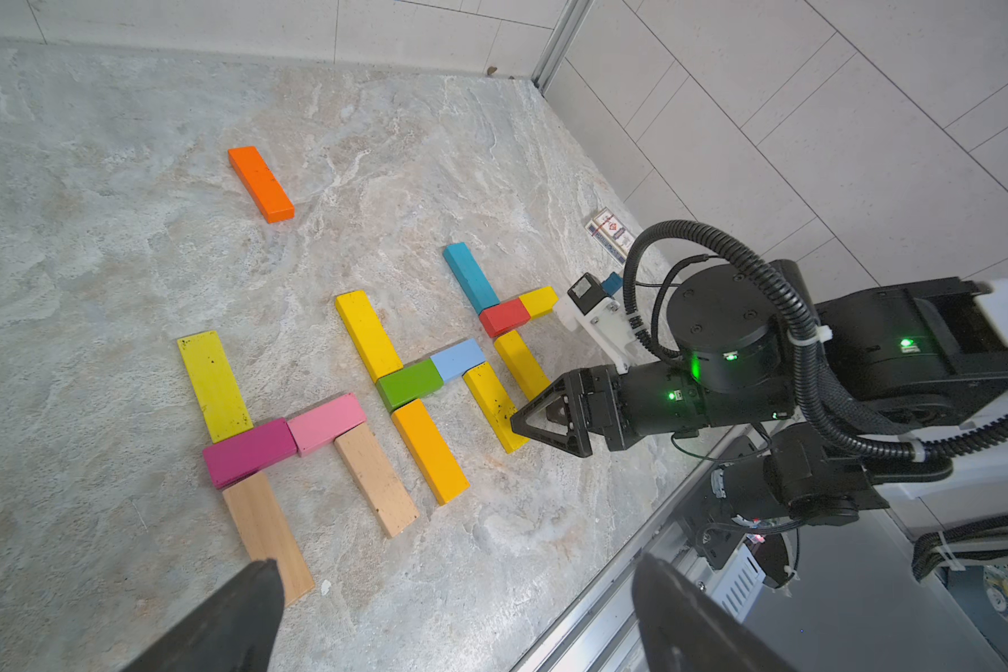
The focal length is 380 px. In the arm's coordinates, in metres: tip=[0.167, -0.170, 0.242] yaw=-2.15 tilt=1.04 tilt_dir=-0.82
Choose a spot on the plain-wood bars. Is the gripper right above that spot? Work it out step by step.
Plain-wood bars: at (268, 531)
Going straight down, the gripper lands at: (341, 586)
Error right in the image: about -0.056 m
Error up in the image: about 0.033 m
Image right, in the arm's axes = (cos(yaw), sin(yaw)) = (cos(-2.15), sin(-2.15)) = (-0.547, -0.837)
Image up, in the arm's axes = (-sin(yaw), cos(yaw)) = (0.837, -0.547)
Move = error right * image right + error up * image up = -0.056 * (-0.547, -0.837) + 0.033 * (0.837, -0.547) = (0.058, 0.029) m
Goal = tip + move = (0.167, -0.170) + (0.058, 0.029) = (0.225, -0.141) m
Distance to move = sqrt(0.058^2 + 0.029^2) = 0.065 m
Lined up (within 0.02 m)? 0.065 >= 0.02, so no
